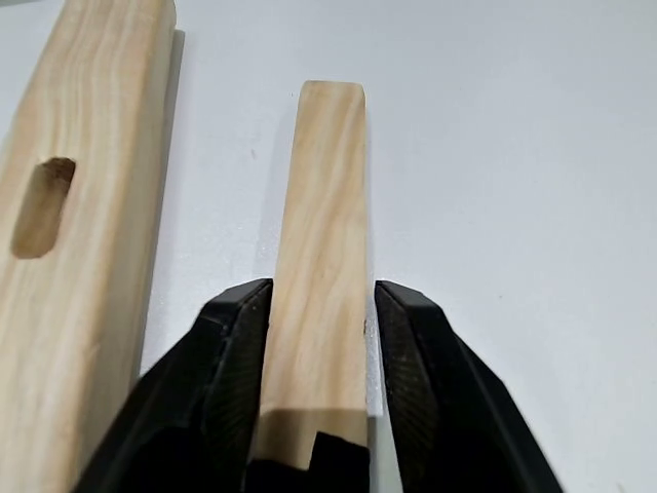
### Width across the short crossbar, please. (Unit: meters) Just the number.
0.027

